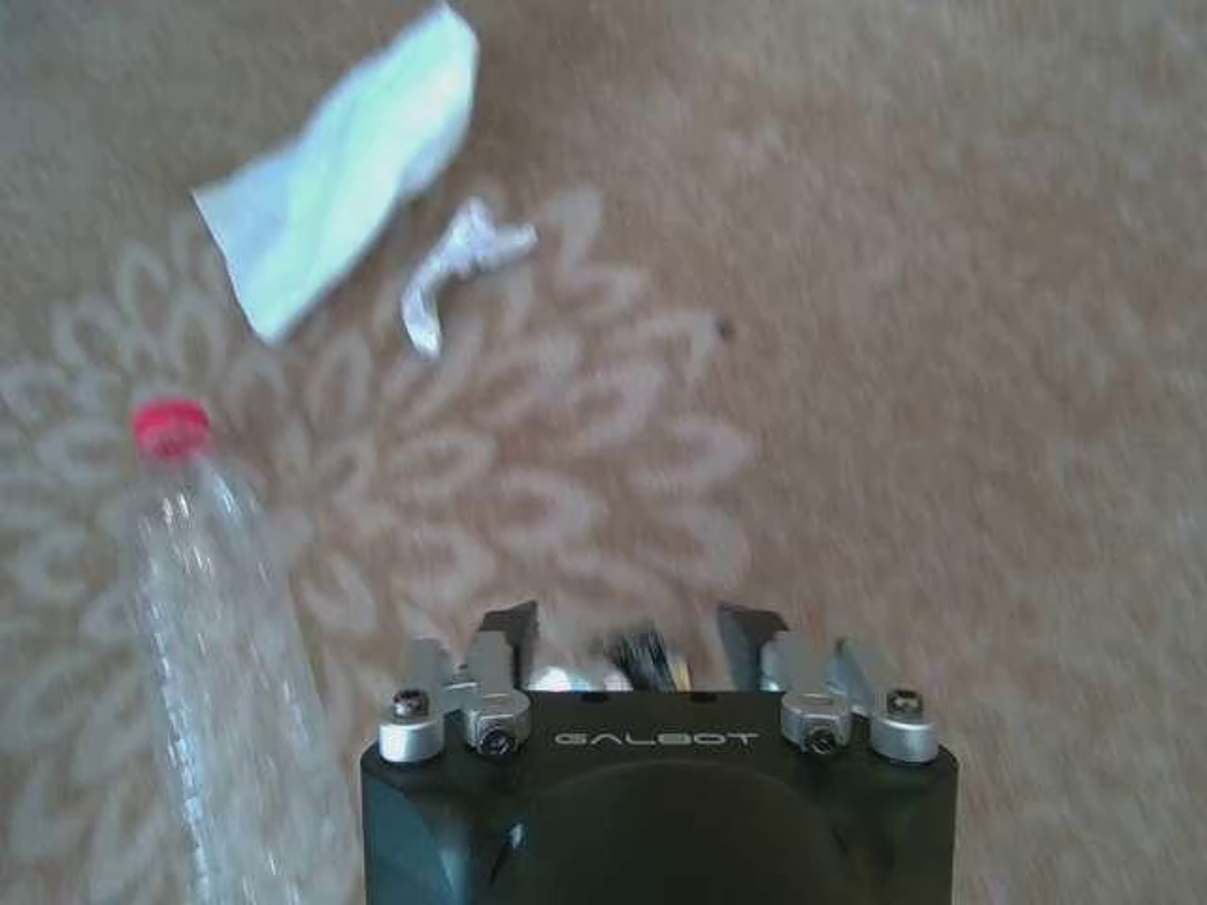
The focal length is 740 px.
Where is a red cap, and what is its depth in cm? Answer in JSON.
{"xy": [170, 425], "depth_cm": 33.6}
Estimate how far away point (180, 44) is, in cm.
47.4
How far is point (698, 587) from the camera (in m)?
0.309
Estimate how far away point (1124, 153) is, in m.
0.332
